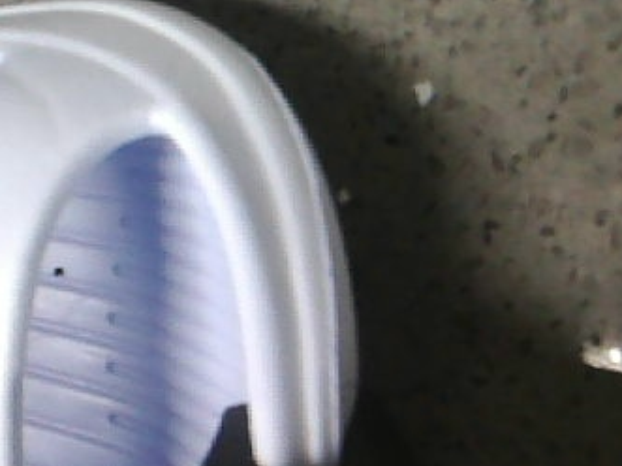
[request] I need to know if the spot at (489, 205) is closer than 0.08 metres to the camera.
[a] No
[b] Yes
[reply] a
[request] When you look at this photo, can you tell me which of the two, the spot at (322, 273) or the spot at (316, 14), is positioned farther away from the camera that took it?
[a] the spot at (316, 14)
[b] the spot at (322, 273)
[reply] a
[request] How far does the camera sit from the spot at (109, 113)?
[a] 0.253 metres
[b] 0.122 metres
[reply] b
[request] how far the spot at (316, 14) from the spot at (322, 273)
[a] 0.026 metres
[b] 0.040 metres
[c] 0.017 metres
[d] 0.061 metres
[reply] d
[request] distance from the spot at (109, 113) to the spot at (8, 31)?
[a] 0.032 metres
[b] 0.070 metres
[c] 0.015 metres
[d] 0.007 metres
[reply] a
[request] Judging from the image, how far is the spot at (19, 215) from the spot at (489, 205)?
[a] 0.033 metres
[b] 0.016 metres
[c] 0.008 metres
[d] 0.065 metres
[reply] d
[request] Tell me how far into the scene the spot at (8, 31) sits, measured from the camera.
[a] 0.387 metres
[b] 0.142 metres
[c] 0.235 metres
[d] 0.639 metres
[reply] b
